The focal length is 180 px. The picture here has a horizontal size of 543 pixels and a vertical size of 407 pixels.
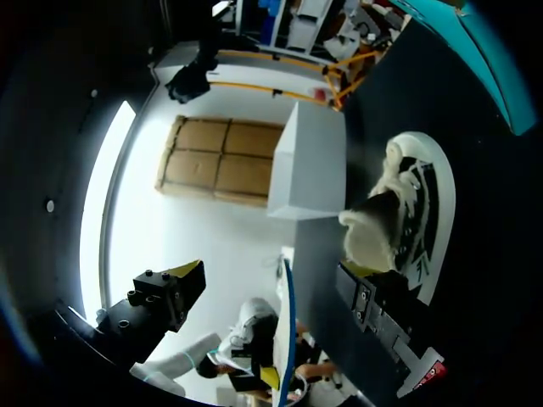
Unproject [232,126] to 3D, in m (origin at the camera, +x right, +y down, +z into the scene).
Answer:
(-0.378, -0.719, 1.611)

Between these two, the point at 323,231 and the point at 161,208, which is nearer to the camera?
the point at 323,231

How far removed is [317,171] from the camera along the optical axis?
406 mm

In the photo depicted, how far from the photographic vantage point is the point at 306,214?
1.720 feet

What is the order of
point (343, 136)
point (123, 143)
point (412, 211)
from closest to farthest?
point (412, 211)
point (343, 136)
point (123, 143)

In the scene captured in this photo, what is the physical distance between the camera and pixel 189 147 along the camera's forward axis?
5.016 ft

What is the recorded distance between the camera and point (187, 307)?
8.2cm

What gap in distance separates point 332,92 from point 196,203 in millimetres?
2017

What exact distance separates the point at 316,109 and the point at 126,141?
2.02 meters

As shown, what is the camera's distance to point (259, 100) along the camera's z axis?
1825mm

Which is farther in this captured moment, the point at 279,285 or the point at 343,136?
the point at 279,285

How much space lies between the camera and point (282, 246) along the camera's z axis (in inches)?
61.44

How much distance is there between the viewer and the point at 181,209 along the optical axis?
1.50m

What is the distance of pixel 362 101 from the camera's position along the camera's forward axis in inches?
13.69

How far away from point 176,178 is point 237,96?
3.851ft

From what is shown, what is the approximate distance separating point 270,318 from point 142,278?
1.169 feet

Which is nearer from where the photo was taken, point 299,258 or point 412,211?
point 412,211

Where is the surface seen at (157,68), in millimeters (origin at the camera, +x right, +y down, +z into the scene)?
(-1466, -1714, 1480)

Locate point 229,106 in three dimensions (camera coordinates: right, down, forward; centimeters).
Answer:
(-46.4, -105.4, 177.1)

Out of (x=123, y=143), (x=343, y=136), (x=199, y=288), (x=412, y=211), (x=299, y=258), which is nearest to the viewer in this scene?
(x=199, y=288)

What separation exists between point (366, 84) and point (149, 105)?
2.39m

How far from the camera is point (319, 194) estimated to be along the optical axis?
0.40m

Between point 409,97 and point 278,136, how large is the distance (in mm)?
1507
